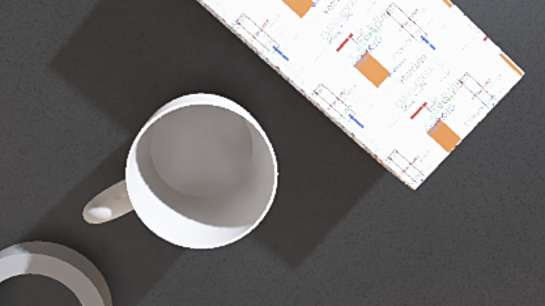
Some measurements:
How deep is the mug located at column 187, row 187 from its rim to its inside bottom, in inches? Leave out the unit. 3.3
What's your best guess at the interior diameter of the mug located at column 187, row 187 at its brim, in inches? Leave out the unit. 3.3
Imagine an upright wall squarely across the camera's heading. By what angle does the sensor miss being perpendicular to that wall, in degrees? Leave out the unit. 14
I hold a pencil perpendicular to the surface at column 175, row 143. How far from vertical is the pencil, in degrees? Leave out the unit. 0
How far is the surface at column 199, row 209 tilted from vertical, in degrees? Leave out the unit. 7
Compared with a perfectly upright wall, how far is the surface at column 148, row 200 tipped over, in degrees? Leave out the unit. 2
